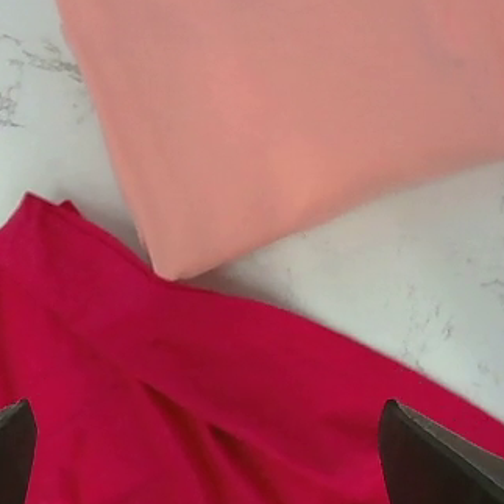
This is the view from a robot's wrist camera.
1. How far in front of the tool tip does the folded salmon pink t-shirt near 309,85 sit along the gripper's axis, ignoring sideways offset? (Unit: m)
Still 0.234 meters.
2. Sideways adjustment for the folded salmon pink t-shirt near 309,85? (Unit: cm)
Approximately 5.6 centimeters to the right.
